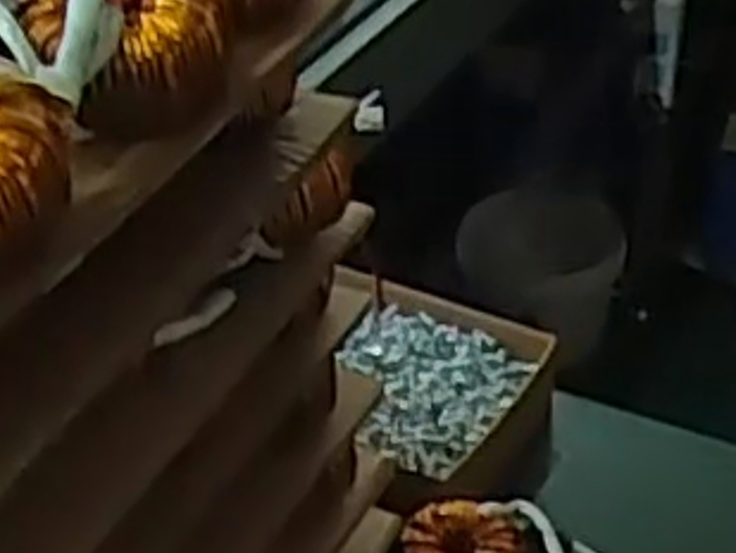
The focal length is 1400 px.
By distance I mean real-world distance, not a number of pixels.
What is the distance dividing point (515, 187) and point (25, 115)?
4.950ft

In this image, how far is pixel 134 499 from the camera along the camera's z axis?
1.478 feet

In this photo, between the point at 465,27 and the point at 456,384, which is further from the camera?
the point at 465,27

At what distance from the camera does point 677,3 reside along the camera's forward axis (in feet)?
5.601

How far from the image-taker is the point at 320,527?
616 mm

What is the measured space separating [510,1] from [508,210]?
1.302 feet

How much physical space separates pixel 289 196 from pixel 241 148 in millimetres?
35

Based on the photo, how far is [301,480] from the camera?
1.939ft

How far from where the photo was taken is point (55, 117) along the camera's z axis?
385mm

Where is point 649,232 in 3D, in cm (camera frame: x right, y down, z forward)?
(38.3, -5.8, 194.6)

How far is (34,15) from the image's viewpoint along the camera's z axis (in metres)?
0.428

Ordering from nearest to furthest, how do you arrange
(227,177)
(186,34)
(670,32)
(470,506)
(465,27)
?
1. (186,34)
2. (227,177)
3. (470,506)
4. (465,27)
5. (670,32)

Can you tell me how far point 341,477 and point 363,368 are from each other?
0.600 feet

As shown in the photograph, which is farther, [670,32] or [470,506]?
[670,32]

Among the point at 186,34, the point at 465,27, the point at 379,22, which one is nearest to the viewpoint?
the point at 186,34

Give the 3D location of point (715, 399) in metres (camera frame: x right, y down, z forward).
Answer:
(0.474, 0.168, 1.928)

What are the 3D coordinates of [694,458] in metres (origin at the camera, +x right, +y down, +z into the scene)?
(0.183, 0.102, 0.787)

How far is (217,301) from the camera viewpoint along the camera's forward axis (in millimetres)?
502

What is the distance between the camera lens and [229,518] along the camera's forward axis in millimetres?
550

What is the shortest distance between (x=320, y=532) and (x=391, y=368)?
20.2 centimetres

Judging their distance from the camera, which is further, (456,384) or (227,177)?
(456,384)

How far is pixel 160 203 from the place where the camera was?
43.4cm

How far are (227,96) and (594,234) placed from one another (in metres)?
1.485
